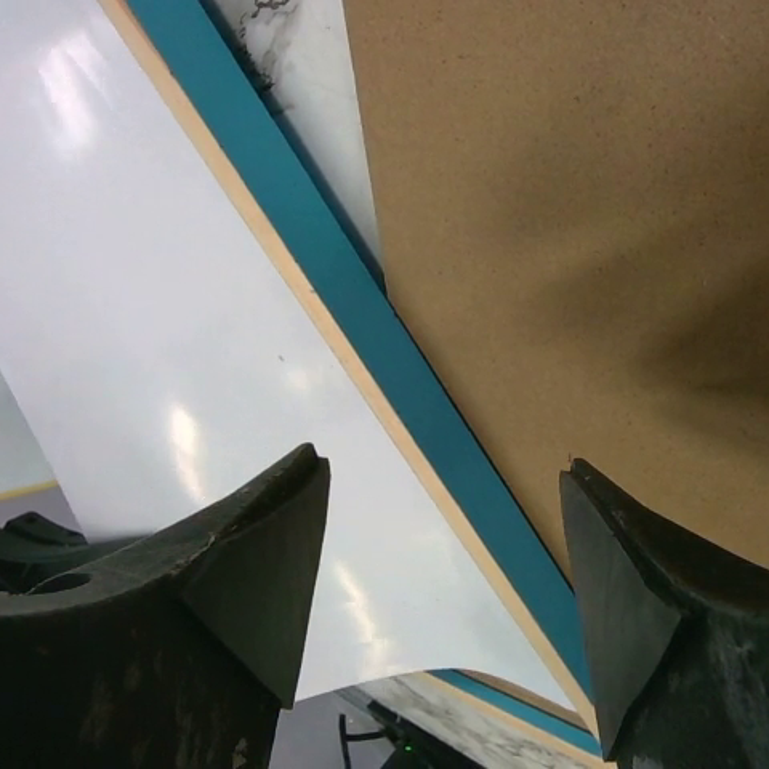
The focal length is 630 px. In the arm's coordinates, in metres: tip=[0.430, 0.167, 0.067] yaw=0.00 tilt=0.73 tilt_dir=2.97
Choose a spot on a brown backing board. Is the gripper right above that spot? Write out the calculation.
Brown backing board: pixel (676, 231)
Going straight down, the gripper lands at: (558, 369)
Gap right in the image ≈ 0.024 m
Gap up in the image ≈ 0.051 m
Image right, in the arm's axes = (cos(yaw), sin(yaw)) = (cos(0.00), sin(0.00)) = (1.000, 0.000)
Image up, in the arm's axes = (-sin(yaw), cos(yaw)) = (0.000, 1.000)
Move = gap right × image right + gap up × image up = 0.024 × (1.000, 0.000) + 0.051 × (0.000, 1.000) = (0.024, 0.051) m
Goal = tip + move = (0.430, 0.167) + (0.024, 0.051) = (0.454, 0.218) m
Distance to move = √(0.024² + 0.051²) = 0.056 m
Lined up (within 0.02 m)? 0.056 ≥ 0.02, so no
